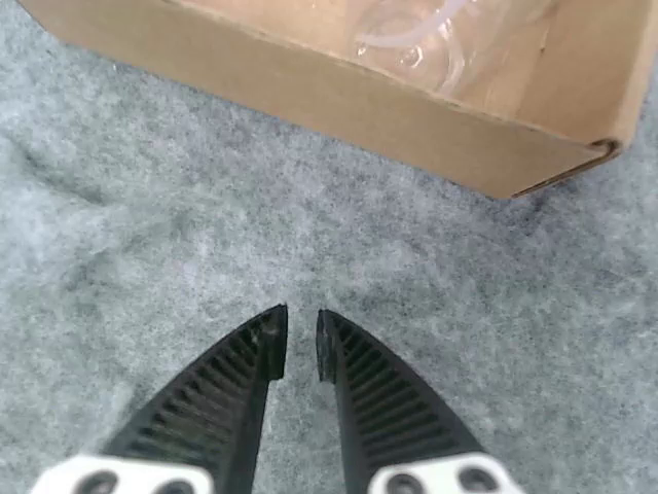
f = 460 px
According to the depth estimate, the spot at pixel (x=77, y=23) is 12.4cm from the camera.
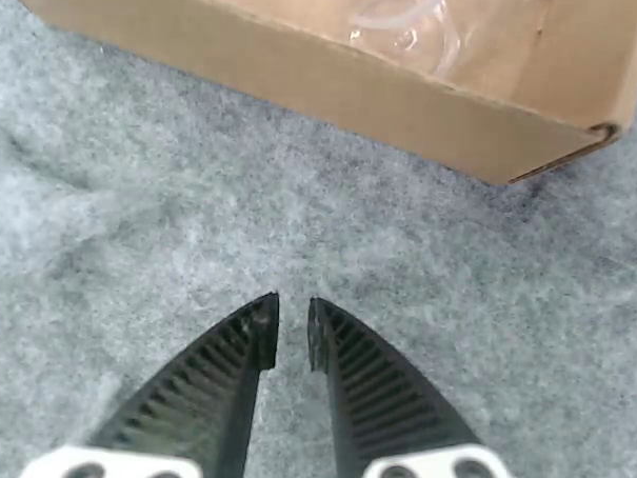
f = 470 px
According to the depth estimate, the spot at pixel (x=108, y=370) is 13.6cm from the camera.
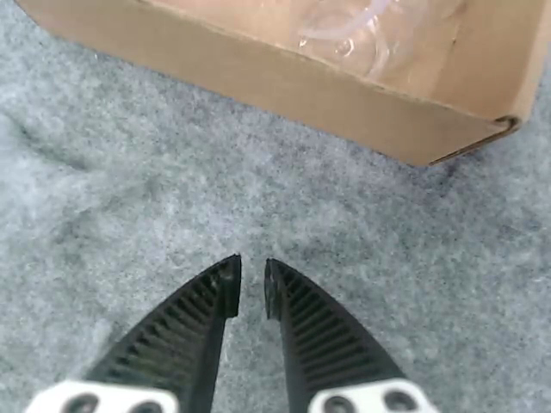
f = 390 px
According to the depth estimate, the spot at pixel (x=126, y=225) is 13.8cm from the camera.
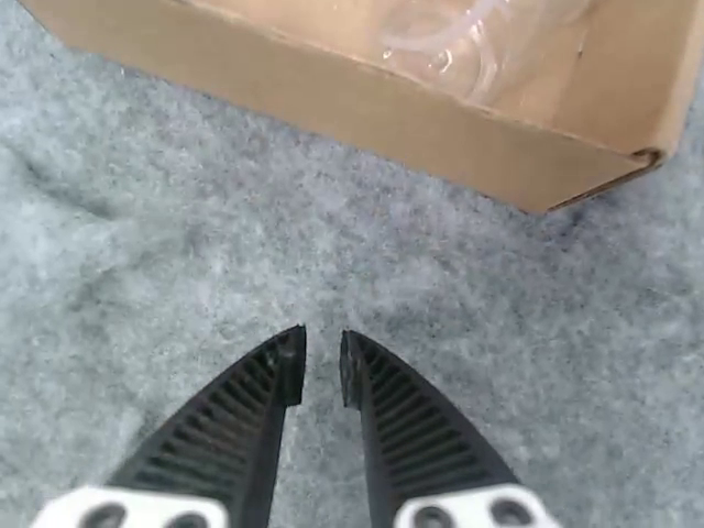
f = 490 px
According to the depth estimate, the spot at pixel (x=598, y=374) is 14.5cm from the camera.
